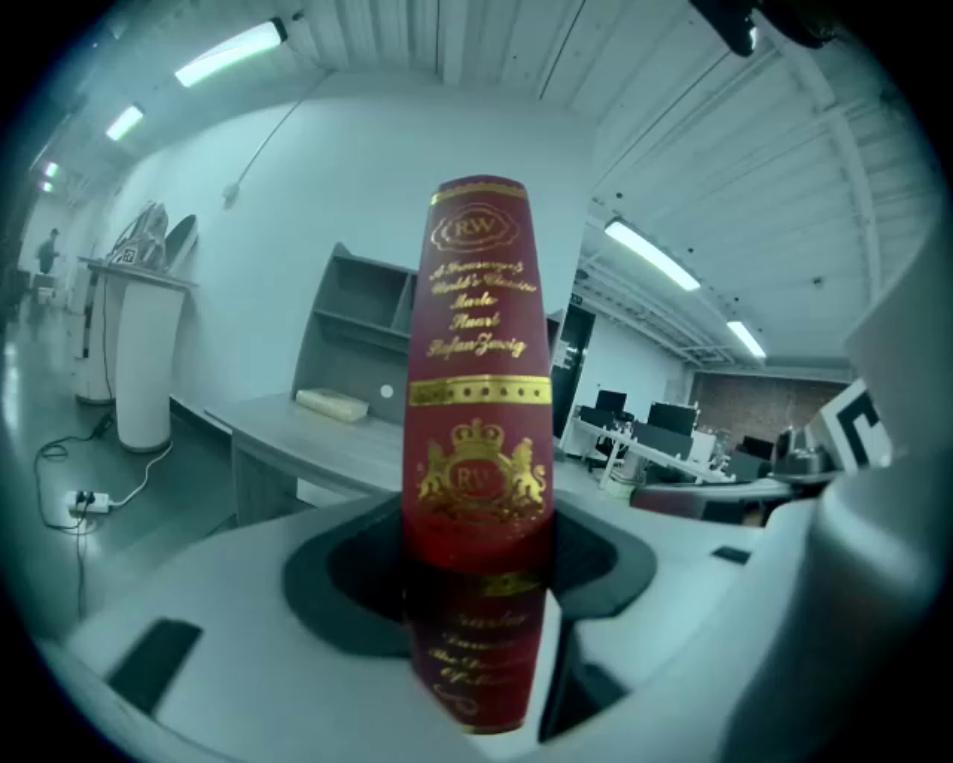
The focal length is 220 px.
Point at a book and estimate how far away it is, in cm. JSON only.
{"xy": [477, 374], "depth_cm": 7.4}
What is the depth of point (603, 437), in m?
3.360
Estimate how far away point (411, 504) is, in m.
0.072
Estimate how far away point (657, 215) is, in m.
1.422
